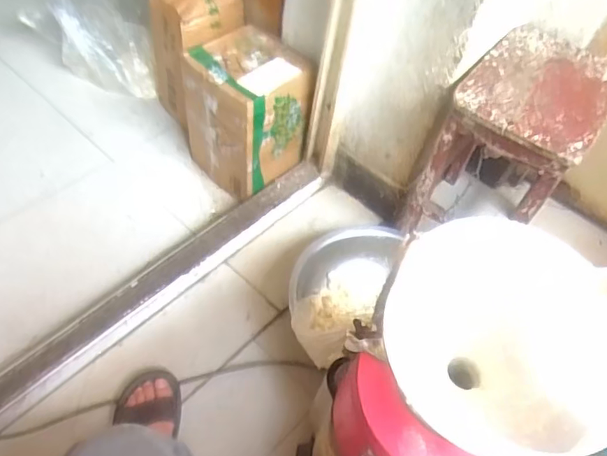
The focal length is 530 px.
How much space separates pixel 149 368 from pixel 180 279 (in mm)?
184

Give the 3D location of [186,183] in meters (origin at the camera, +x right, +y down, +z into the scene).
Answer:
(-0.290, -0.110, 1.308)

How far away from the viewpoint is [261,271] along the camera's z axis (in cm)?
117.6

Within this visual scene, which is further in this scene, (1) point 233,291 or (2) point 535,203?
(1) point 233,291

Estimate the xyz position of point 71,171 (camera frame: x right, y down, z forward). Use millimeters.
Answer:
(-577, -142, 1318)

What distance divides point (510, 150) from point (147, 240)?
2.577 ft

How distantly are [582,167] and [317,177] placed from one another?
0.67 m

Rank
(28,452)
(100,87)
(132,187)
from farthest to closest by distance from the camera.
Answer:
(100,87), (132,187), (28,452)

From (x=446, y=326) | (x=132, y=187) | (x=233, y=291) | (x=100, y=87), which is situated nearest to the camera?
(x=446, y=326)

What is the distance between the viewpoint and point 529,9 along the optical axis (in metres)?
1.10

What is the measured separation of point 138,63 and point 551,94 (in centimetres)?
105.1

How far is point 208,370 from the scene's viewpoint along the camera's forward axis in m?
1.04

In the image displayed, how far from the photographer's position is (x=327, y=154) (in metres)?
1.27

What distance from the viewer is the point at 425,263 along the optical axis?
0.54m

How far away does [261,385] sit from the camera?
1.00 m

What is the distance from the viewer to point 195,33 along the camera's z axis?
1190 millimetres

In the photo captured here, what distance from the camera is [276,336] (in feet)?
3.51

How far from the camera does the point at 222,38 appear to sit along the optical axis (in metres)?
1.18

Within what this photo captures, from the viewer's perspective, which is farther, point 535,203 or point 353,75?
point 353,75

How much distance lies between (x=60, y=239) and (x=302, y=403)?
0.64 meters

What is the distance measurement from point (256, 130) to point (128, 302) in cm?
43.8

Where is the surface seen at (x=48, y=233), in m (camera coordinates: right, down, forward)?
(-0.566, 0.013, 1.175)

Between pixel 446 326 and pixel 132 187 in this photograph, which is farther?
pixel 132 187
